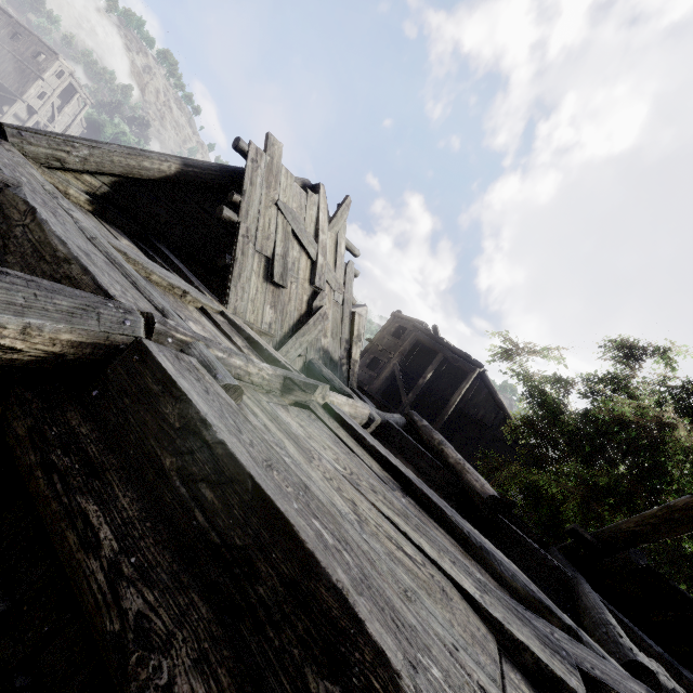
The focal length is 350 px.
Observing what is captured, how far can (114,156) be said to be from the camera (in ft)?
16.5

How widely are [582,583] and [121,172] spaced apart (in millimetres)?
10141

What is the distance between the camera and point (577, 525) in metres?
6.91

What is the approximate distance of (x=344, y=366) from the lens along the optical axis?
802 cm

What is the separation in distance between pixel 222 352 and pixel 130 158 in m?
4.57

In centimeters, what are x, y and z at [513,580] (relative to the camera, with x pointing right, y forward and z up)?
(144, 298, -202)

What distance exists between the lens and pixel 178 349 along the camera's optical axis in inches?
82.6

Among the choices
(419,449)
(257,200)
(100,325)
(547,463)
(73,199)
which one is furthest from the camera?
(547,463)

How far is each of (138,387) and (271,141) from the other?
650cm

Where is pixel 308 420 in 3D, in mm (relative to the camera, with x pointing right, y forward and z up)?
(-349, 3146, -674)

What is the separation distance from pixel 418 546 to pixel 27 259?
312cm

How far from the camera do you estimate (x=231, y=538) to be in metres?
1.29

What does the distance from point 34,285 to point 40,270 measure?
34.2 inches

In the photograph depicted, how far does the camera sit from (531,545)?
6.24m

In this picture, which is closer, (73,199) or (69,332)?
(69,332)

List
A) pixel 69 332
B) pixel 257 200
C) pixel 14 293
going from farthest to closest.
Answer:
1. pixel 257 200
2. pixel 69 332
3. pixel 14 293

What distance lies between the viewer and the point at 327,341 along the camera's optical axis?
749 cm

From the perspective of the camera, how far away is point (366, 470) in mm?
3098

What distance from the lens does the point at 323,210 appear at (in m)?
7.84

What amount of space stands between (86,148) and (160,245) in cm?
160

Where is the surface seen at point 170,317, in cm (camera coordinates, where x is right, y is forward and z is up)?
(-118, 231, 19)

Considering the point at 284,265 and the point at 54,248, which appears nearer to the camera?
the point at 54,248

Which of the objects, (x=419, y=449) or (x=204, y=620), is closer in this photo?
(x=204, y=620)
